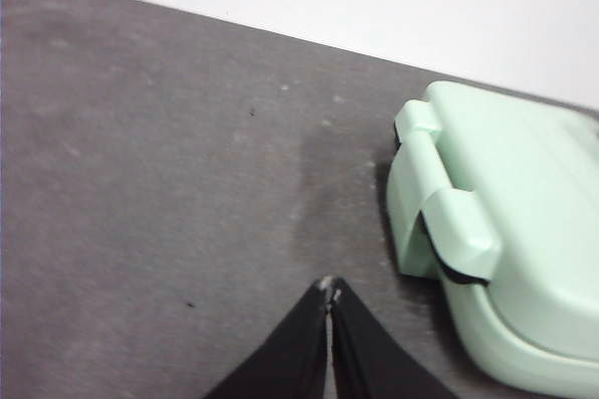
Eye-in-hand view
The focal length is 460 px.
the flat mint-green griddle cover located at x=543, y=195 left/right from fingers:
Right by 4.8 in.
TCP to the flat mint-green griddle cover along tool axis:
5.4 in.
